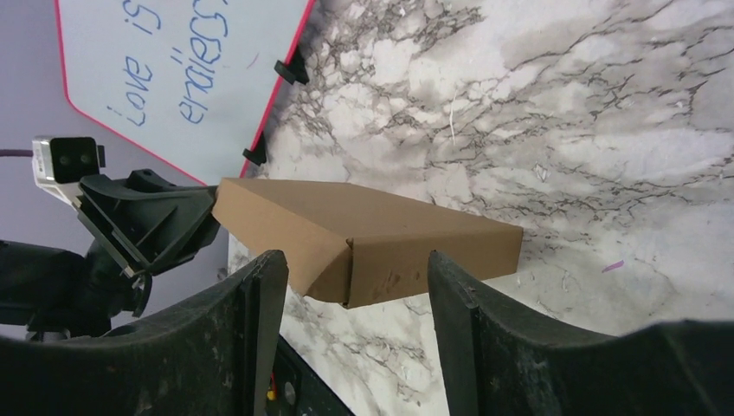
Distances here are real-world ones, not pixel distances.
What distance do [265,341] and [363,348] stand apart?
0.936ft

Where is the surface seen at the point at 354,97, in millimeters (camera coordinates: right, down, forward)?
(-15, -115, 384)

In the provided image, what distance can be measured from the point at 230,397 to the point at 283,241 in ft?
0.378

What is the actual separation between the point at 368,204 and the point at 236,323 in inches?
6.82

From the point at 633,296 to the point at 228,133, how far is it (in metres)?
0.514

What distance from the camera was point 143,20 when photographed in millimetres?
459

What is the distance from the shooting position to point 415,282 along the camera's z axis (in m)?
0.187

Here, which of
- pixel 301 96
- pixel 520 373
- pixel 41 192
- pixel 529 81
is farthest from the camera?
pixel 41 192

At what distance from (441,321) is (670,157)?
14.8 centimetres

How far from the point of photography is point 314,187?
305 mm

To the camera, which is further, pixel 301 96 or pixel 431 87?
pixel 301 96

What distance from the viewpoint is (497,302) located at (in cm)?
9.0

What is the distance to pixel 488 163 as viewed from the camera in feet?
0.845

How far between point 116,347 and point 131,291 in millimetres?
387

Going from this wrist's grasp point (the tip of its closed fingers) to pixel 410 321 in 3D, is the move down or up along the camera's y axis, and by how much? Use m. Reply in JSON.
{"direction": "down", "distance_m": 0.078}

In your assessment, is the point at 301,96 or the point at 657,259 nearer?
the point at 657,259

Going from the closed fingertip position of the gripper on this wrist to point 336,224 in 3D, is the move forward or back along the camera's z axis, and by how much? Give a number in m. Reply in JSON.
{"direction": "forward", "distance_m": 0.039}

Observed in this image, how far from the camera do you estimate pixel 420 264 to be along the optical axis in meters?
0.186

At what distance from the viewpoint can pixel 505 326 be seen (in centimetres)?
7.2

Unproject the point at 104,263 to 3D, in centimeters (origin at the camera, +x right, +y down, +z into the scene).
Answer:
(-24.1, 4.8, 33.8)

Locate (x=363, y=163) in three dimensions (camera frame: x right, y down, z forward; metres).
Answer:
(-0.005, -0.046, 0.373)

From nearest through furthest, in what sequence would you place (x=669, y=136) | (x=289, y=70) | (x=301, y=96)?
(x=669, y=136) < (x=289, y=70) < (x=301, y=96)

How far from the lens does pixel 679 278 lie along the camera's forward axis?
0.175 meters

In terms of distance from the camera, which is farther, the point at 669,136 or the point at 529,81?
the point at 529,81

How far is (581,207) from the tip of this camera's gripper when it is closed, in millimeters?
140

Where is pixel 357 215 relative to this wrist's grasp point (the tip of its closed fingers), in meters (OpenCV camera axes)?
(-0.002, -0.016, 0.068)

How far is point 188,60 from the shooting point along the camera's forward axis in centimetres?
47.9
